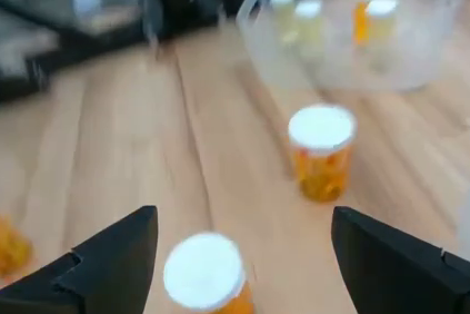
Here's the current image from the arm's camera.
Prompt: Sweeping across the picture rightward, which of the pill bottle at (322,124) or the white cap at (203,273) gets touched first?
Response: the white cap

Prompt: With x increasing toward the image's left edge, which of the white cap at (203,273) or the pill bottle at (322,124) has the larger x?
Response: the white cap

